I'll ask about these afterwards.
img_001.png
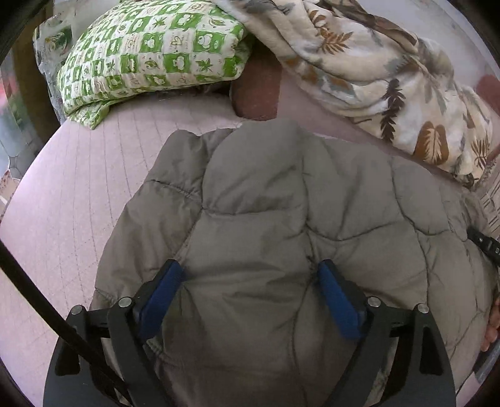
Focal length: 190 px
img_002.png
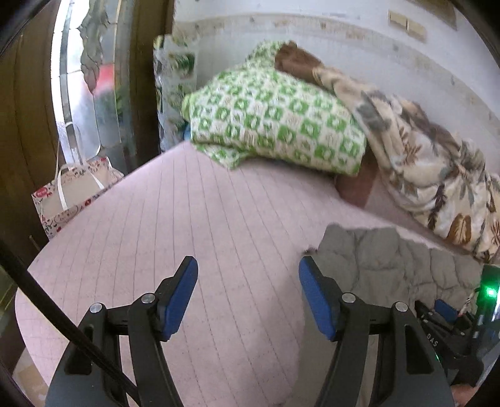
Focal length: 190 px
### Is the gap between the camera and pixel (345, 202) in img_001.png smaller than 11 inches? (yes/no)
yes

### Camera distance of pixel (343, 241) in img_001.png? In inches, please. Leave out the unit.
4.5

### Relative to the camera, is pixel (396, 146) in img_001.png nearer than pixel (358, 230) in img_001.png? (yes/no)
no

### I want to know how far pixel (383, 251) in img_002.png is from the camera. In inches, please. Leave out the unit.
8.5

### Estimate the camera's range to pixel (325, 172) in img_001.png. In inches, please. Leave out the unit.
5.0

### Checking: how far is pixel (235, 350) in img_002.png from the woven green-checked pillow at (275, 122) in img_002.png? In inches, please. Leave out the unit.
17.7

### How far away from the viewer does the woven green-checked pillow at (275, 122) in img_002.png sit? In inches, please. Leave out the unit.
16.5

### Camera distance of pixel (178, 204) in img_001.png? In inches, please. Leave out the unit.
5.0

